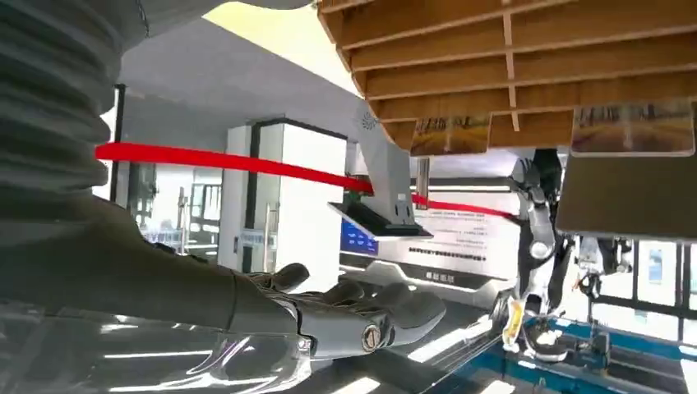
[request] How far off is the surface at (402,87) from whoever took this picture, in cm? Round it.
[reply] ~25 centimetres.
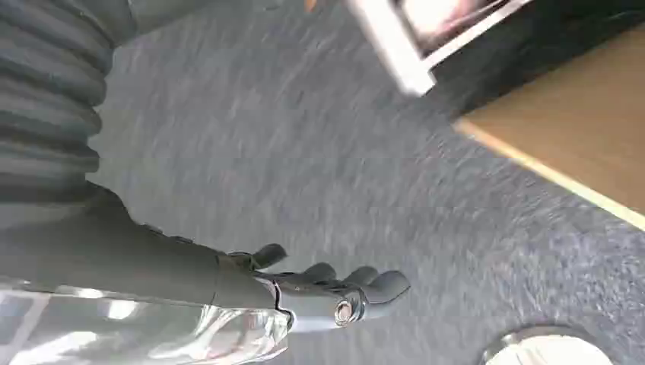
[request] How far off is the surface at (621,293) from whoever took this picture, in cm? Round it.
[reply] ~81 centimetres.
